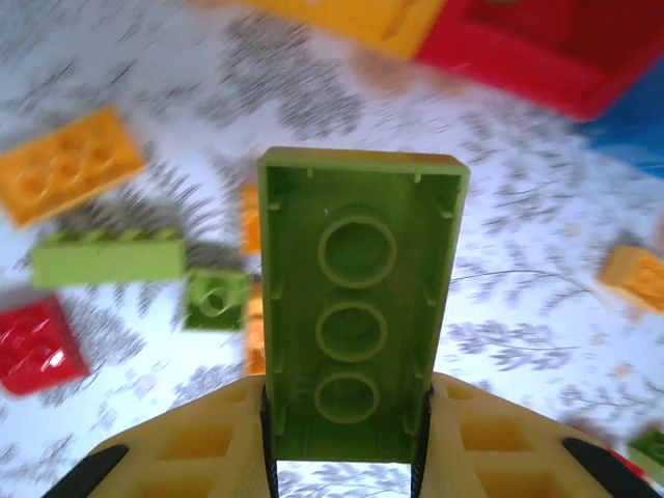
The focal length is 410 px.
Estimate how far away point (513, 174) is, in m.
0.266
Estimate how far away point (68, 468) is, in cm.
22.1
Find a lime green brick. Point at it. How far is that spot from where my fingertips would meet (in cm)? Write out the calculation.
Where the fingertips would meet: pixel (343, 397), depth ~ 9.4 cm
Lime green brick: pixel (98, 256), depth ~ 18.3 cm
Ahead = object depth - fingertip depth = 18.3 - 9.4 = 8.9 cm
Right of the fingertips ~ -11.0 cm
Down from the fingertips ~ -3.1 cm
Distance = sqrt(ahead**2 + right**2 + down**2) = sqrt(8.9**2 + (-11.0)**2 + (-3.1)**2) = 14.5 cm
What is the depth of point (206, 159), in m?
0.218
